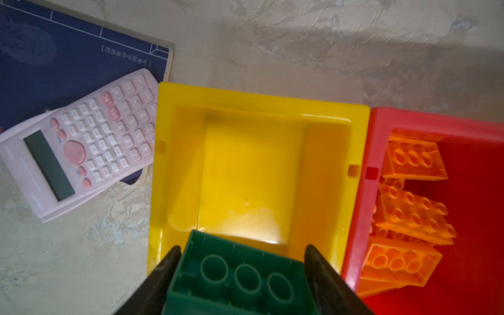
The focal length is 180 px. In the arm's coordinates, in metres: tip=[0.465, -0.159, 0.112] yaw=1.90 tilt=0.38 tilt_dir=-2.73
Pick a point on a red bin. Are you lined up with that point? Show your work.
Red bin: pixel (365, 218)
Going straight down, the gripper lands at: (243, 195)
Gap right in the image ≈ 0.074 m
Gap up in the image ≈ 0.013 m, after correcting for the viewing angle (in raw pixels, the point is below the landing spot)
Image right, in the arm's axes = (cos(yaw), sin(yaw)) = (cos(1.90), sin(1.90)) = (-0.323, 0.946)
Image up, in the arm's axes = (-sin(yaw), cos(yaw)) = (-0.946, -0.323)
Move = gap right × image right + gap up × image up = 0.074 × (-0.323, 0.946) + 0.013 × (-0.946, -0.323) = (-0.036, 0.066) m
Goal = tip + move = (0.465, -0.159) + (-0.036, 0.066) = (0.429, -0.093) m
Distance to move = √((-0.036)² + 0.066²) = 0.075 m
Lined up (within 0.02 m)? 0.075 ≥ 0.02, so no
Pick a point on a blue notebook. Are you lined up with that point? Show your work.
Blue notebook: pixel (54, 54)
Going straight down, the gripper lands at: (243, 195)
Gap right in the image ≈ -0.182 m
Gap up in the image ≈ 0.132 m
Image right, in the arm's axes = (cos(yaw), sin(yaw)) = (cos(1.90), sin(1.90)) = (-0.323, 0.946)
Image up, in the arm's axes = (-sin(yaw), cos(yaw)) = (-0.946, -0.323)
Move = gap right × image right + gap up × image up = -0.182 × (-0.323, 0.946) + 0.132 × (-0.946, -0.323) = (-0.066, -0.215) m
Goal = tip + move = (0.465, -0.159) + (-0.066, -0.215) = (0.399, -0.374) m
Distance to move = √((-0.066)² + (-0.215)²) = 0.225 m
Lined up (within 0.02 m)? 0.225 ≥ 0.02, so no
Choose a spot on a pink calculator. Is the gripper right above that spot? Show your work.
Pink calculator: pixel (82, 147)
Going straight down, the gripper lands at: (243, 195)
Gap right in the image ≈ -0.147 m
Gap up in the image ≈ 0.048 m
Image right, in the arm's axes = (cos(yaw), sin(yaw)) = (cos(1.90), sin(1.90)) = (-0.323, 0.946)
Image up, in the arm's axes = (-sin(yaw), cos(yaw)) = (-0.946, -0.323)
Move = gap right × image right + gap up × image up = -0.147 × (-0.323, 0.946) + 0.048 × (-0.946, -0.323) = (0.002, -0.155) m
Goal = tip + move = (0.465, -0.159) + (0.002, -0.155) = (0.467, -0.314) m
Distance to move = √(0.002² + (-0.155)²) = 0.155 m
Lined up (within 0.02 m)? 0.155 ≥ 0.02, so no
